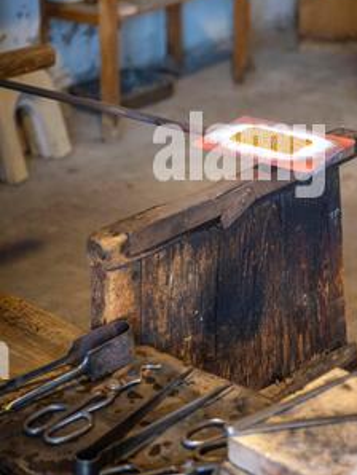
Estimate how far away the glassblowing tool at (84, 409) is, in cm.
236.1
